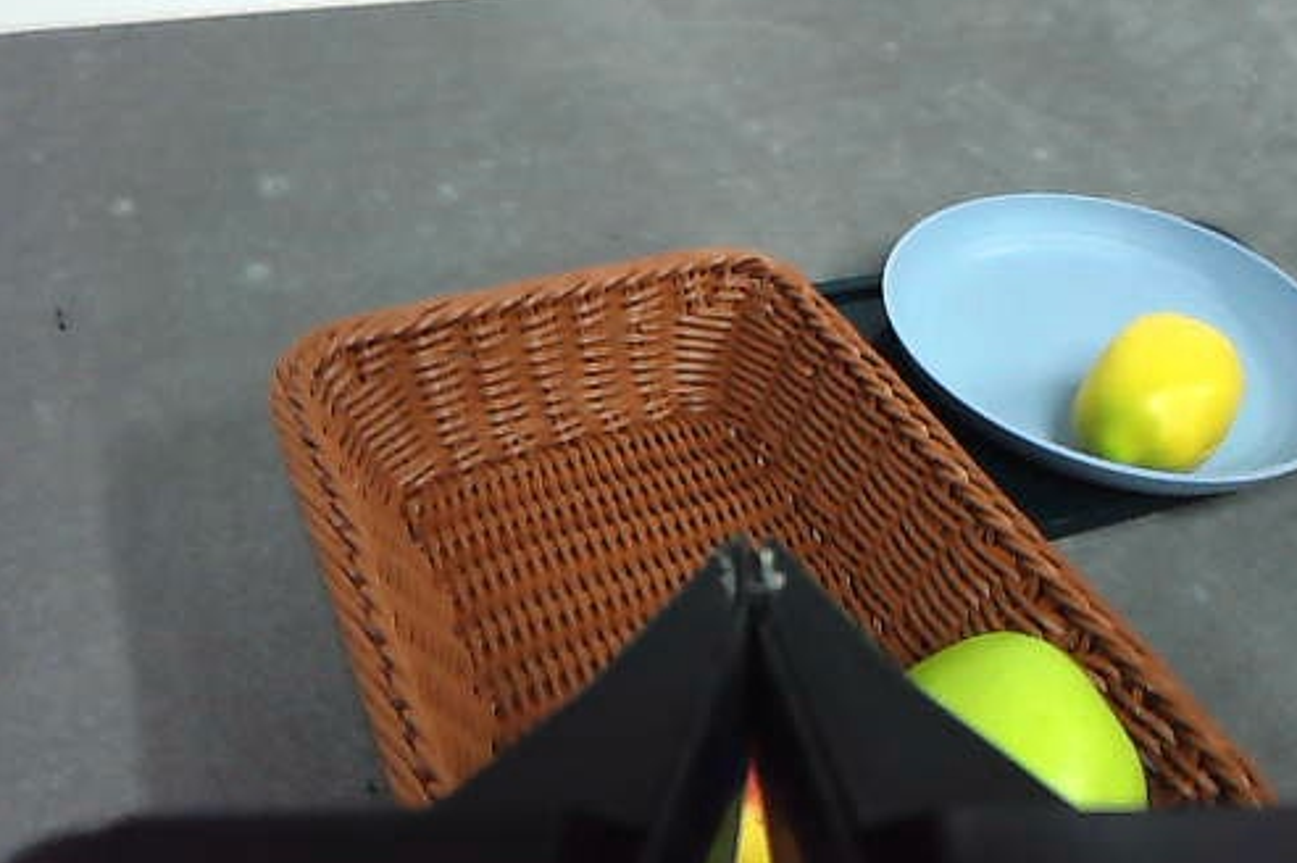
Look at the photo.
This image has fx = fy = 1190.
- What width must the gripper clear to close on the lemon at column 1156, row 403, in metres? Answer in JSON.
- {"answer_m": 0.054}
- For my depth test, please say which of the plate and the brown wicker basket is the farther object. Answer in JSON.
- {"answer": "plate"}
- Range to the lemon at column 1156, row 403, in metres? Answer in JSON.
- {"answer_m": 0.440}
